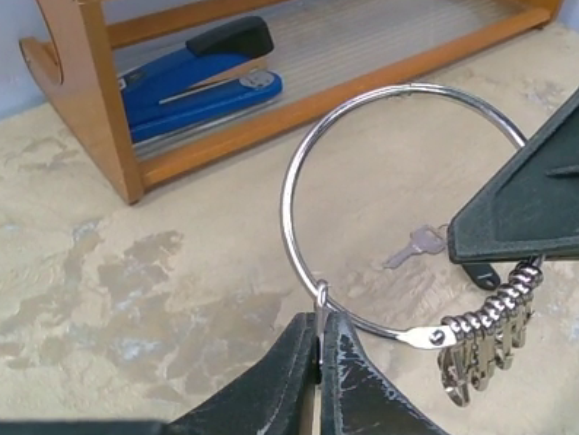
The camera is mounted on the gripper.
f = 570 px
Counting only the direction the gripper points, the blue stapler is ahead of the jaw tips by 0.307 meters.
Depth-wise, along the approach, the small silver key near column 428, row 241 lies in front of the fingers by 0.187 meters.
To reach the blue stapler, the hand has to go left.
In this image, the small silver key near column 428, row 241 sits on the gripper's right.
